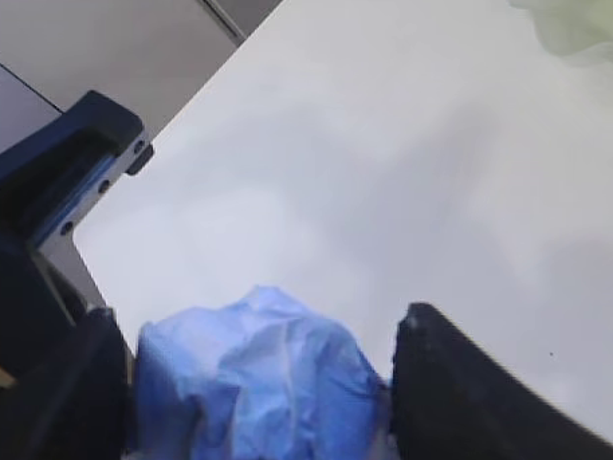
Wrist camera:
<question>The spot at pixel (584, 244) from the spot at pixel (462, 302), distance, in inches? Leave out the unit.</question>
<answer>3.3</answer>
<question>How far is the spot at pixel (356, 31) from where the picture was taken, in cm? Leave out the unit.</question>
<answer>67.9</answer>
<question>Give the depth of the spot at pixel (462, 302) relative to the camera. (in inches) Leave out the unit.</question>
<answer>18.1</answer>
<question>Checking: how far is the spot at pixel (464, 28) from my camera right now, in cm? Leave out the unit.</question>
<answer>59.1</answer>
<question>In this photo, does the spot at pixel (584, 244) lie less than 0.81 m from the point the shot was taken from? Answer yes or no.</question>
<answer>Yes.</answer>
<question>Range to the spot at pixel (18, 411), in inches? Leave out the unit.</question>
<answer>3.3</answer>
